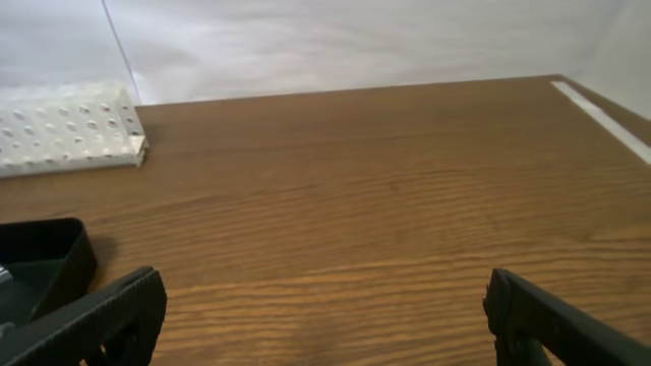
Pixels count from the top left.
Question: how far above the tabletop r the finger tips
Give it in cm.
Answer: 15.7 cm.

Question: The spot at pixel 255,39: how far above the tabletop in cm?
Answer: 9.5 cm.

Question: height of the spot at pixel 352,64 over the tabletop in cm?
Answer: 4.5 cm.

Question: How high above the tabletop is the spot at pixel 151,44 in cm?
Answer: 9.7 cm.

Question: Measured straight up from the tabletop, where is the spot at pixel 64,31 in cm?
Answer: 12.1 cm.

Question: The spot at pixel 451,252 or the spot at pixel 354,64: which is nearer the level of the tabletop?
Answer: The spot at pixel 451,252.

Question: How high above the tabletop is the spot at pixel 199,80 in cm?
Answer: 3.7 cm.

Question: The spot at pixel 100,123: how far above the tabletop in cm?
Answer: 6.3 cm.

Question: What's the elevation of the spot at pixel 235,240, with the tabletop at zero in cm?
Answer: 0.0 cm.

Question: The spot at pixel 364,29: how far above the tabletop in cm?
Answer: 10.2 cm.

